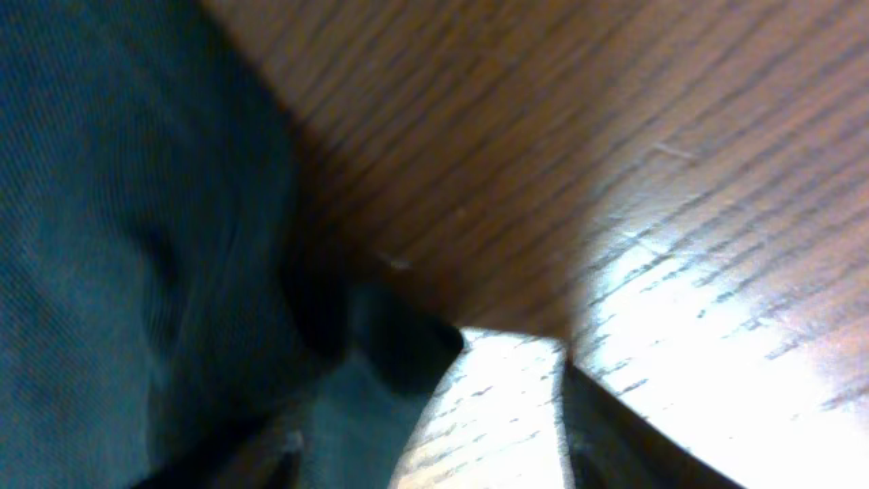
Input: Fingertips to the black fabric @ column 158, row 348, what's the distance, in m?
Output: About 0.058 meters straight-line.
